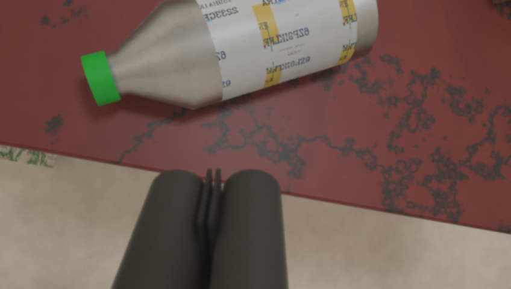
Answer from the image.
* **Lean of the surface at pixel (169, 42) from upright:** 59 degrees
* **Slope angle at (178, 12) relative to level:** 28 degrees
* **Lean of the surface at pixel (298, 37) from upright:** 60 degrees
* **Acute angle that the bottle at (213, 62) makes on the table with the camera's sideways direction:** 20 degrees
